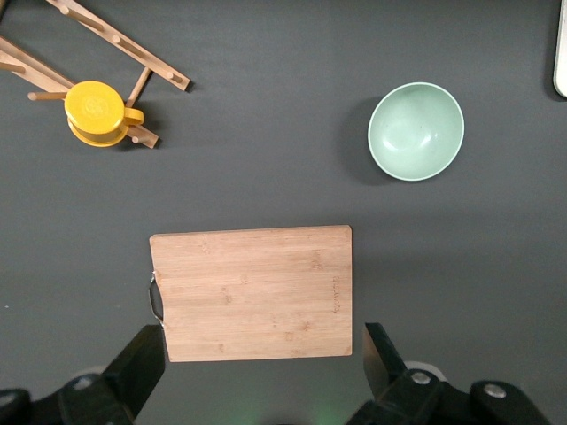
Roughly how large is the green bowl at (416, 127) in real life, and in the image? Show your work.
Real size ≈ 13.5 cm
Opposite edges: (415, 82), (415, 180)
Size in pixels = 180 - 82 = 98 px
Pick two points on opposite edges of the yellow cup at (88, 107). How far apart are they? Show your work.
Real size ≈ 8.8 cm
Opposite edges: (68, 91), (124, 136)
Size in pixels = √((124 - 68)² + (136 - 91)²) = 72 px
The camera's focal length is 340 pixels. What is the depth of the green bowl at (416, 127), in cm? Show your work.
Depth = focal length · real size / size in pixels = 340 · 13.5 / 98 = 46.8 cm
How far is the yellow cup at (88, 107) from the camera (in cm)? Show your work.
Depth = focal length · real size / size in pixels = 340 · 8.8 / 72 = 41.6 cm
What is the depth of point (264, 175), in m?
0.549
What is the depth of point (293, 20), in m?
0.495
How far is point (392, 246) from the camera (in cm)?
57.5
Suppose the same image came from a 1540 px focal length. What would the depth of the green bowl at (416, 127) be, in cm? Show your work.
Depth = focal length · real size / size in pixels = 1540 · 13.5 / 98 = 212.1 cm
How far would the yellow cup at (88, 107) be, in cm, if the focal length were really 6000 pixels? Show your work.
Depth = focal length · real size / size in pixels = 6000 · 8.8 / 72 = 733.3 cm
